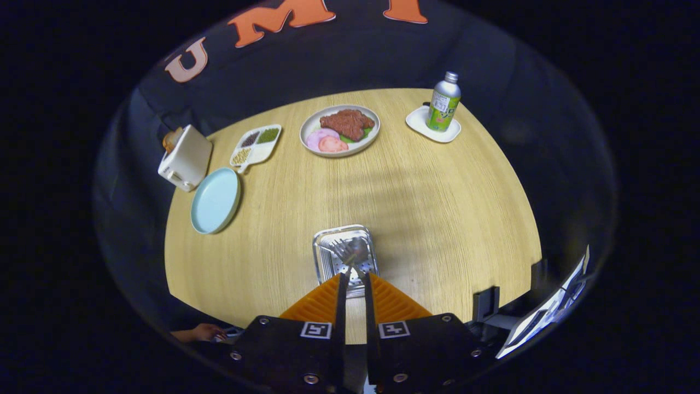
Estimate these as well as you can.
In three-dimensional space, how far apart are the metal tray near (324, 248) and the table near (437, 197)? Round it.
About 9 inches
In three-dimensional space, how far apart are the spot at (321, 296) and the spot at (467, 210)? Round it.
About 12 inches
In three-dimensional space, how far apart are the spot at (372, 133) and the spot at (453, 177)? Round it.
About 9 inches
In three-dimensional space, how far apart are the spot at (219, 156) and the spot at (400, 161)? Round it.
About 23 inches
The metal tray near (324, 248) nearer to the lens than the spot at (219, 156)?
Yes
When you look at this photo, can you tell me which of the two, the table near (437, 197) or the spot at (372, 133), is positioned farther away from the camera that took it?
The spot at (372, 133)
